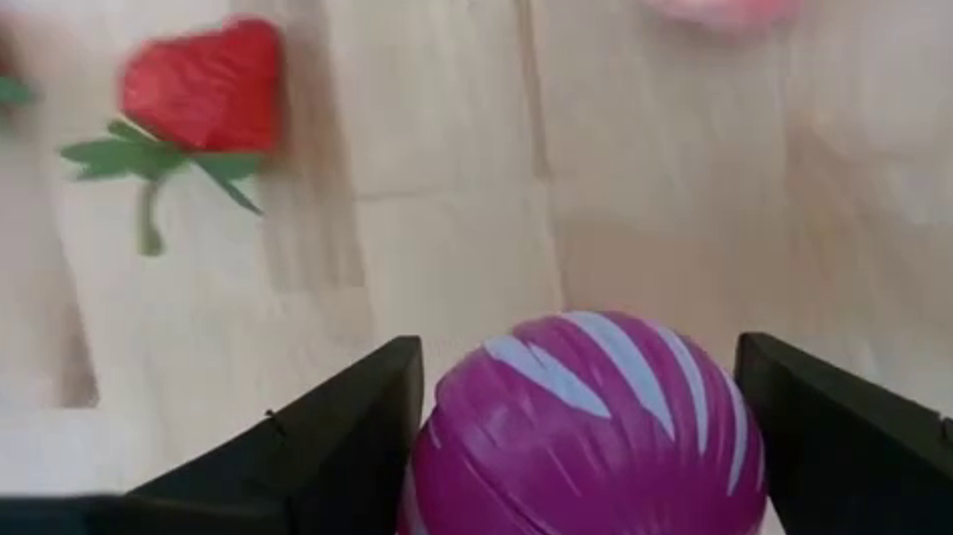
Operator: what's the in-plane offset to the strawberry seen at [200, 77] from the tool tip's line
(A) left 3 in and down 2 in
(B) right 3 in and down 2 in
(C) left 3 in and up 2 in
(D) right 3 in and up 2 in
Robot: C
Operator: Is the purple striped ball less than 0.7 in from the gripper's fingertips?
(A) Yes
(B) No
Robot: B
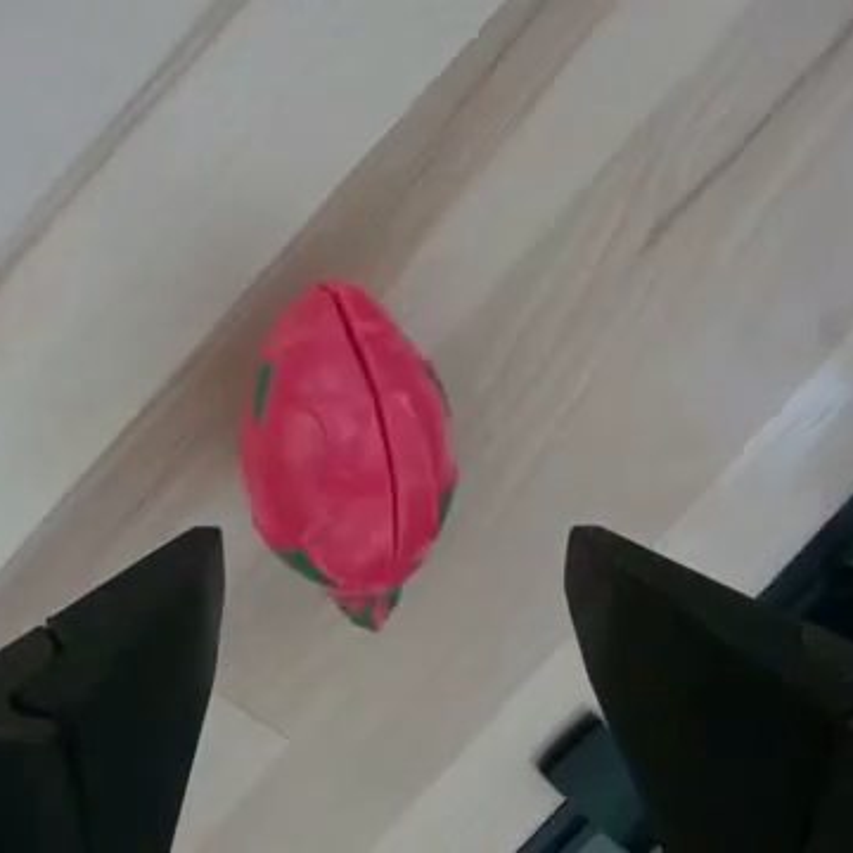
Operator: Is the red oval toy fruit seen at [351, 475] less than 0.79 in from the gripper's fingertips?
(A) Yes
(B) No
Robot: B
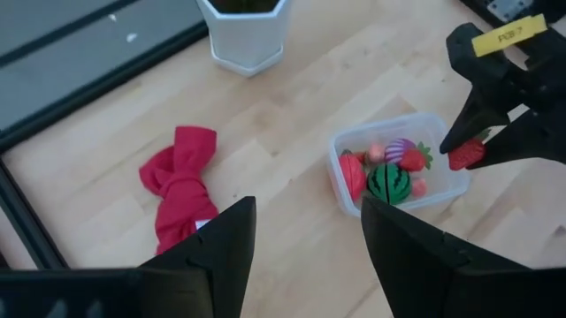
Operator: Is the strawberry seen at [469, 154] less than 5.3 in from the gripper's fingertips?
(A) Yes
(B) No
Robot: B
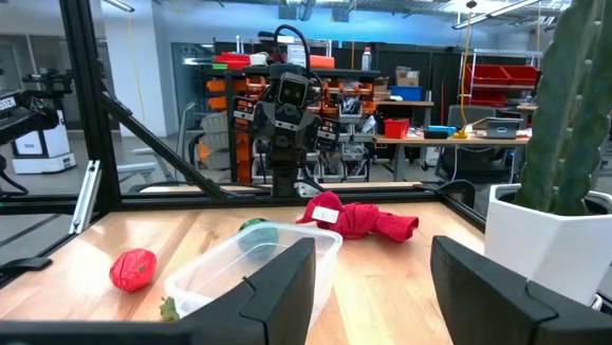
Operator: Is the red oval toy fruit less than 30 in from the gripper's fingertips?
(A) No
(B) Yes
Robot: B
